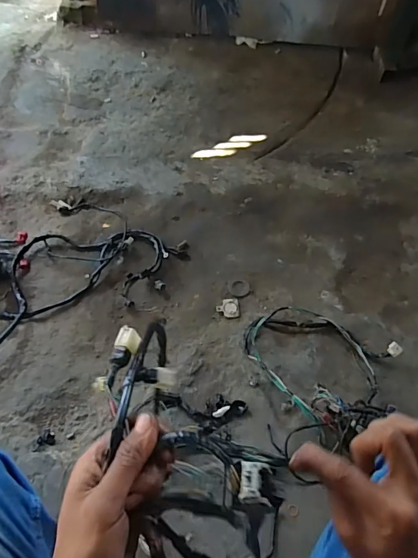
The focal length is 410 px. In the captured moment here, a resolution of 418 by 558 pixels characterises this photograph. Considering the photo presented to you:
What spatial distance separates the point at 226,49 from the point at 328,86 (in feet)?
1.449

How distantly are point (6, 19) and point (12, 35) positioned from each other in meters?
0.144

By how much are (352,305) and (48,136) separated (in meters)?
1.106

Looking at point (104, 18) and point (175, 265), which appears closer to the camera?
point (175, 265)

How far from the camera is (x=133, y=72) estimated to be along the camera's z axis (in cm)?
153.2

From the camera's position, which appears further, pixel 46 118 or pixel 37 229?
pixel 46 118

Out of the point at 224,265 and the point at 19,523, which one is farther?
the point at 224,265

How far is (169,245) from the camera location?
1.080 metres

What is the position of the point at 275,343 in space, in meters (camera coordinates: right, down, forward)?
(0.152, 0.149, 0.942)

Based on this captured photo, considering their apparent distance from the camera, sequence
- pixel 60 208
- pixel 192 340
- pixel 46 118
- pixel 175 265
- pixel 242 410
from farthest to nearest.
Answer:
pixel 46 118 > pixel 60 208 > pixel 175 265 > pixel 192 340 > pixel 242 410

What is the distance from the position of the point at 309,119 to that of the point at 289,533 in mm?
1209

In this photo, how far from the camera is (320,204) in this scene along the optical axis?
1.197 m

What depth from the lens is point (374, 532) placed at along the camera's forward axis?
12.23 inches

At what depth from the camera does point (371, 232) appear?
113.7cm

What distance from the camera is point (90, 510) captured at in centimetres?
27.6

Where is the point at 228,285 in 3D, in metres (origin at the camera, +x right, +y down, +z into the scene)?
(0.047, 0.015, 1.025)

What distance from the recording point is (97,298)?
100.7cm

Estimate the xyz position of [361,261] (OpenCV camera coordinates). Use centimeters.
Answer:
(40.2, -4.5, 108.3)

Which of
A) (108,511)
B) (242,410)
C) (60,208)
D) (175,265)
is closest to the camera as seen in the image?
(108,511)

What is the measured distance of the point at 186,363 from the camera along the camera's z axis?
91.0cm

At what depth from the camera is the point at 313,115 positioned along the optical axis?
55.52 inches

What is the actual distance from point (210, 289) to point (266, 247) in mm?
202

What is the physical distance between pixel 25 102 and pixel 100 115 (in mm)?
298
